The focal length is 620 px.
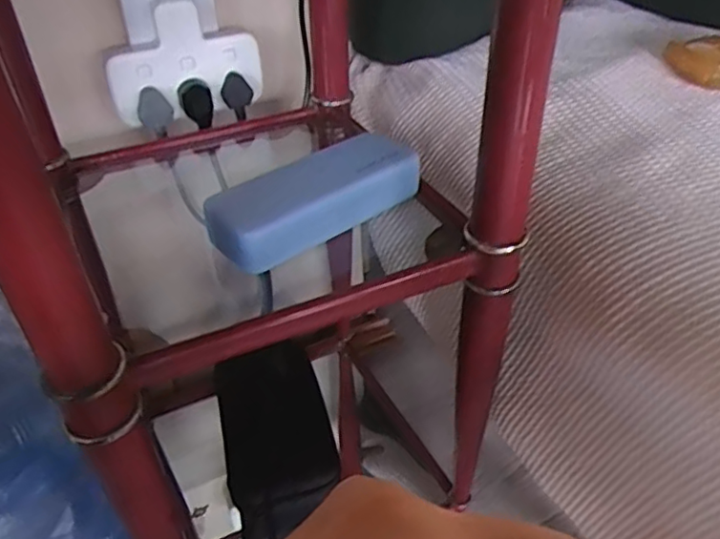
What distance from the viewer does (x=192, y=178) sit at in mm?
641

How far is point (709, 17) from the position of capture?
2.403 ft

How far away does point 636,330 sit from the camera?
17.22 inches

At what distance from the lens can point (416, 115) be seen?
2.075 feet

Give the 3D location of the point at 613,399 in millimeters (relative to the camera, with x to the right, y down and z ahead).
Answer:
(193, 99, 470)

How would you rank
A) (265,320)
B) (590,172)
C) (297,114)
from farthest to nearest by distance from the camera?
(297,114) → (590,172) → (265,320)

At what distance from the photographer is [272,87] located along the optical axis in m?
0.673

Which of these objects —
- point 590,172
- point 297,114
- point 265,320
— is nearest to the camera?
point 265,320

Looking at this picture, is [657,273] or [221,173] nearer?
[657,273]

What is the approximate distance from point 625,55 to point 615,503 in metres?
0.457

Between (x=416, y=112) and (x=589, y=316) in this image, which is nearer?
(x=589, y=316)

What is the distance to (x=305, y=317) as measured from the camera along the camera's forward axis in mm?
391

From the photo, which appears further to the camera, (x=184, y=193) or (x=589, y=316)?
(x=184, y=193)

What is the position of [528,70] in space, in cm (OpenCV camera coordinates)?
(9.6, -11.4, 35.2)

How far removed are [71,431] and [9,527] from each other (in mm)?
92

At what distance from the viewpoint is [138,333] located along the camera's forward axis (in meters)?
0.388

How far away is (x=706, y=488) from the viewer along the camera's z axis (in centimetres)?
41.0

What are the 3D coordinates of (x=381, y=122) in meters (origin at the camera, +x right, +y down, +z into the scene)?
(0.023, -0.156, 0.656)

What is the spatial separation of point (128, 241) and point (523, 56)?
514 millimetres

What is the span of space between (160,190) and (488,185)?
0.394m

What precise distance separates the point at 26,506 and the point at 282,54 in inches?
19.56

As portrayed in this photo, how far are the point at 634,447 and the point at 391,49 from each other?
450 millimetres

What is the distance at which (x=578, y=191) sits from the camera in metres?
0.499
